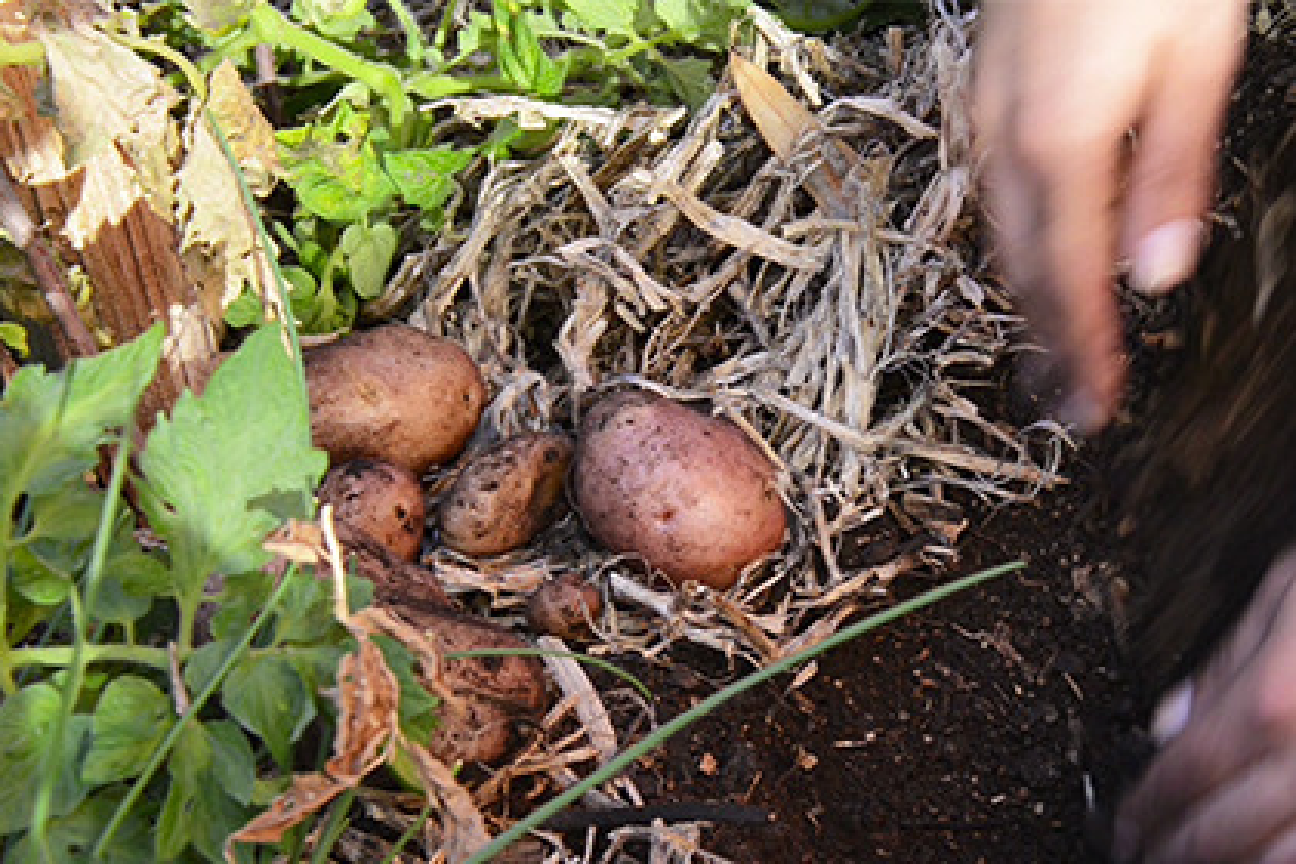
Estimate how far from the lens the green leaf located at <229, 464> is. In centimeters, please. 64.8 cm or so.
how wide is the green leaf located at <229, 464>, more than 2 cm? yes
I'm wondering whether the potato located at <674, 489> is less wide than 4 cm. no
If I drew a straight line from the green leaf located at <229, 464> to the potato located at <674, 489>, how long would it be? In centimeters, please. Looks like 19.3 cm.
